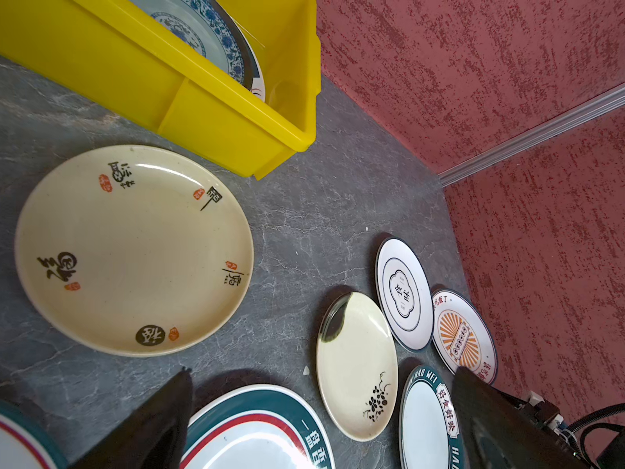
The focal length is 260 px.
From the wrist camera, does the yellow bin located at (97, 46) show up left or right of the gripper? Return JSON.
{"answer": "left"}
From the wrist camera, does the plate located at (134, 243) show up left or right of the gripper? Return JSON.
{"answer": "left"}
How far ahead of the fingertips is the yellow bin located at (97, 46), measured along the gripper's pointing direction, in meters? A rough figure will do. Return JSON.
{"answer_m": 0.14}
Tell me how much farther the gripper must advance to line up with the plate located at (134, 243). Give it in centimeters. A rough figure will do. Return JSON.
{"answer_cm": 12}
